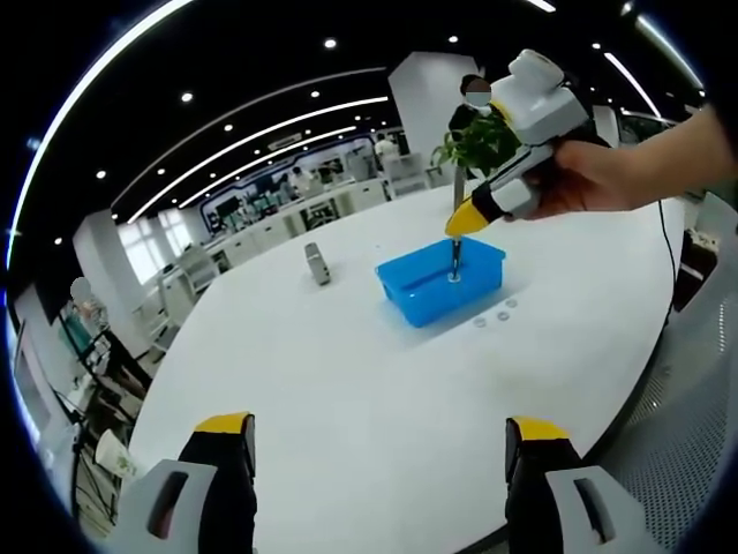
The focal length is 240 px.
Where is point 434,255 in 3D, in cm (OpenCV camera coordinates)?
(8.7, -7.5, 40.2)

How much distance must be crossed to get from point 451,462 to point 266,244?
275.5 cm

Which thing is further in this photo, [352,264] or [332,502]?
[352,264]

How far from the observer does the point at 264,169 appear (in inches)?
165.98

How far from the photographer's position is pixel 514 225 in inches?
20.19

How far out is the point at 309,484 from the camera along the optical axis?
0.170 meters

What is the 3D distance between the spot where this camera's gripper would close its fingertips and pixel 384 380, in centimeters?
14.7

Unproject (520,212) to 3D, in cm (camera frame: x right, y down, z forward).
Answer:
(12.0, -7.6, 17.8)

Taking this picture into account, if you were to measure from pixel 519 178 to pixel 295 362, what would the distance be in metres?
0.340

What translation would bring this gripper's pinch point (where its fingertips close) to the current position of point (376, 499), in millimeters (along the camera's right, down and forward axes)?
(-9, 104, 34)

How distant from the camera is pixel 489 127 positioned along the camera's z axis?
0.532m

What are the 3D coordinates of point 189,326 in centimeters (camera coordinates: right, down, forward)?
(-59.5, 8.0, 57.3)

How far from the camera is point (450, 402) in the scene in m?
0.212

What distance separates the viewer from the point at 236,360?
1.185ft

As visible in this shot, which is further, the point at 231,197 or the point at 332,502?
the point at 231,197

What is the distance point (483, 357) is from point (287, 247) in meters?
0.883

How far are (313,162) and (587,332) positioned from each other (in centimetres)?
541.3

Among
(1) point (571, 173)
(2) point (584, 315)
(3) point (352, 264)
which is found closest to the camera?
(1) point (571, 173)

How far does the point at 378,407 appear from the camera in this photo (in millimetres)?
230

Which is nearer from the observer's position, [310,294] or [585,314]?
[585,314]

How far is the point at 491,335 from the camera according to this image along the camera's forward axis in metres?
0.266

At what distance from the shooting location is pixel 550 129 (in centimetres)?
11.5

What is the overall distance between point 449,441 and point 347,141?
5.575m

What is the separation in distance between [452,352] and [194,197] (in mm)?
6166

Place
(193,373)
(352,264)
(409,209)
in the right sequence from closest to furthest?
(193,373), (352,264), (409,209)

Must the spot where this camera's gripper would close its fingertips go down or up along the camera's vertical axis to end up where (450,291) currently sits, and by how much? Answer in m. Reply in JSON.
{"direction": "up", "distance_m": 0.069}

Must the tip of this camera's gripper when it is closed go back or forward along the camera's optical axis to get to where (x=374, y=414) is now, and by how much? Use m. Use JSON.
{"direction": "forward", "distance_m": 0.108}
